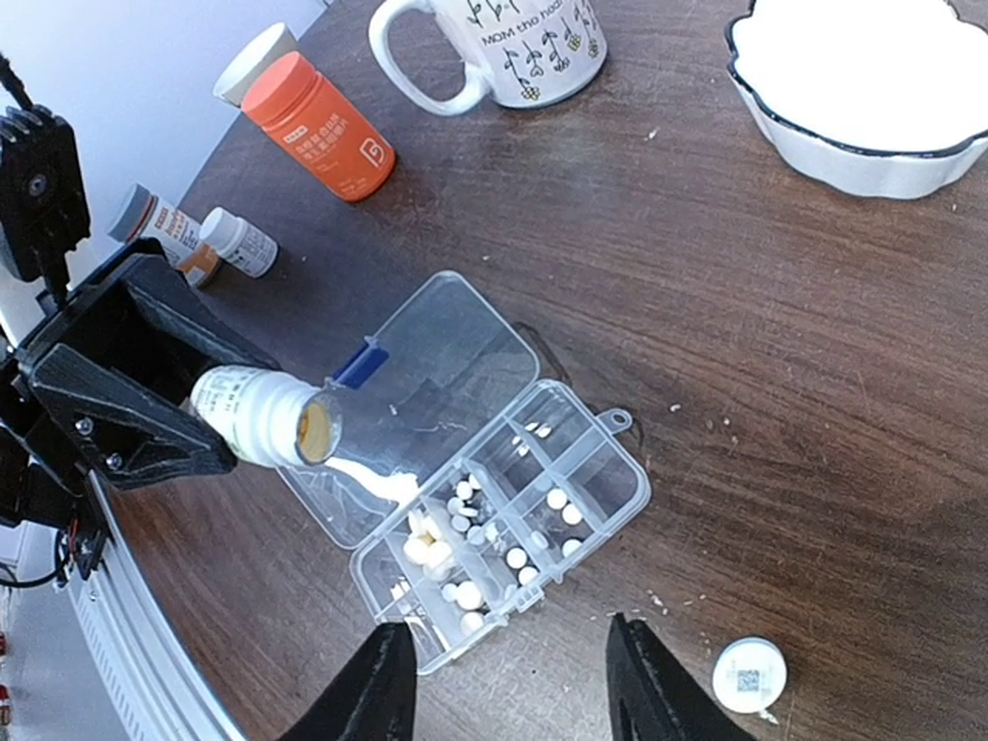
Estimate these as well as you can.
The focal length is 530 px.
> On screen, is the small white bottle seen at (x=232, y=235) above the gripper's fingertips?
Yep.
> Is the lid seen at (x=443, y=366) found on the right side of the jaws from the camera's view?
Nope.
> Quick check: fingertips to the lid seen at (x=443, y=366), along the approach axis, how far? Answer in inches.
Still 6.5 in.
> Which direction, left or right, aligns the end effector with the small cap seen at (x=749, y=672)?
It's right for the small cap seen at (x=749, y=672).
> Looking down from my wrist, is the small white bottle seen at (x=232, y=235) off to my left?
Yep.
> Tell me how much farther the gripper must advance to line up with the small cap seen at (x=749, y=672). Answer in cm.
The small cap seen at (x=749, y=672) is 2.6 cm ahead.
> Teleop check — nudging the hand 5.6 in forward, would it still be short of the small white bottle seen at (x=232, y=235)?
Yep.
